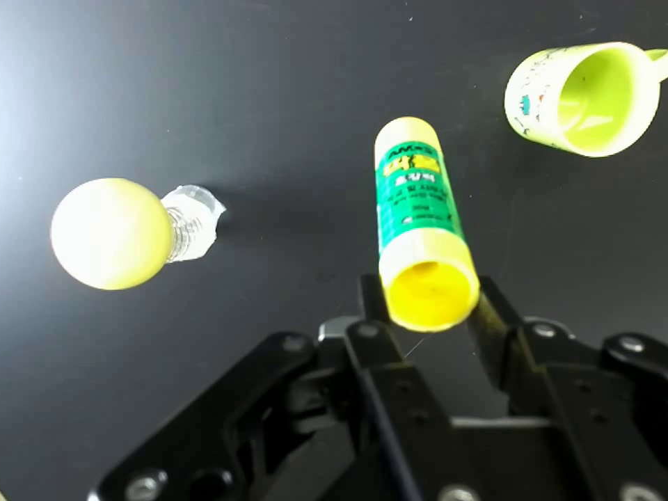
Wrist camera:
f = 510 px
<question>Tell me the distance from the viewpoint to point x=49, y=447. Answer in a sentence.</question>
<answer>Point x=49, y=447 lies at roughly 56.1 centimetres from the camera.</answer>
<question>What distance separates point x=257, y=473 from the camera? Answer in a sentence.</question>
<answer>Point x=257, y=473 is at a depth of 10.1 centimetres.</answer>
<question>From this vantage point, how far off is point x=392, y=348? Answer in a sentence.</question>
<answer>Point x=392, y=348 lies at roughly 12.0 centimetres from the camera.</answer>
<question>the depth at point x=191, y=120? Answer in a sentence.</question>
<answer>From where the picture was taken, point x=191, y=120 is about 46.3 centimetres away.</answer>
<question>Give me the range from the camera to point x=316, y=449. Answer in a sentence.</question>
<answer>The distance from the camera to point x=316, y=449 is 59.9 centimetres.</answer>
